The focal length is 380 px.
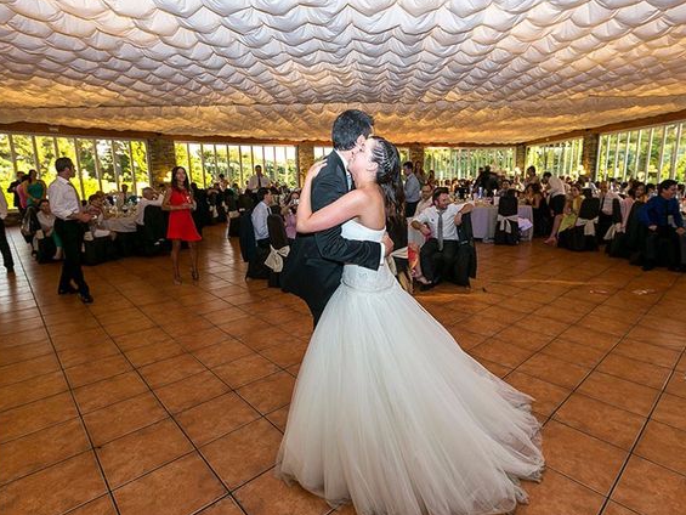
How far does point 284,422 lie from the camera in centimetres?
232

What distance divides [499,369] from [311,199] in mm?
2085

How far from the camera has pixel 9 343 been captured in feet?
11.8

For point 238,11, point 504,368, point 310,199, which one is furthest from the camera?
point 238,11

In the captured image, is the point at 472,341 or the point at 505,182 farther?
the point at 505,182

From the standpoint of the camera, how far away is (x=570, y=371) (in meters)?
2.76

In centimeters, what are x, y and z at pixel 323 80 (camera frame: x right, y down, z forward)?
(-34, -318, 683)

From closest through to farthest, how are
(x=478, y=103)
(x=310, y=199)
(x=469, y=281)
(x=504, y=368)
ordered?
(x=310, y=199), (x=504, y=368), (x=469, y=281), (x=478, y=103)

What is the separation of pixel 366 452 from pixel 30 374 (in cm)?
283

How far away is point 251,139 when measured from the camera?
16.5 metres

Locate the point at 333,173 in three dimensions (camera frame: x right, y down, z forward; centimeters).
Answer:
(-4, -35, 156)

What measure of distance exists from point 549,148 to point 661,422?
20.4 meters

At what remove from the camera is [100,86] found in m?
6.92

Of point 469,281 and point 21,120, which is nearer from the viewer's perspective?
point 469,281

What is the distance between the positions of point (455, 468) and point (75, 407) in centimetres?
238

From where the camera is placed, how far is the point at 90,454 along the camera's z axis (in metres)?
2.12

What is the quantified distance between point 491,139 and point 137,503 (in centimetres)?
1863

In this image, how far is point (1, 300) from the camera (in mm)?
4825

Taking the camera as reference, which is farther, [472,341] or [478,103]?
[478,103]

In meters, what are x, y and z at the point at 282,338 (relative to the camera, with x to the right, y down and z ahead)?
(-0.54, 0.72, 3.47)

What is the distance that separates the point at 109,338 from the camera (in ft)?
11.9

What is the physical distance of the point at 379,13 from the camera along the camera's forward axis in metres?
4.18

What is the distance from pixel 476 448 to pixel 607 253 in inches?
259
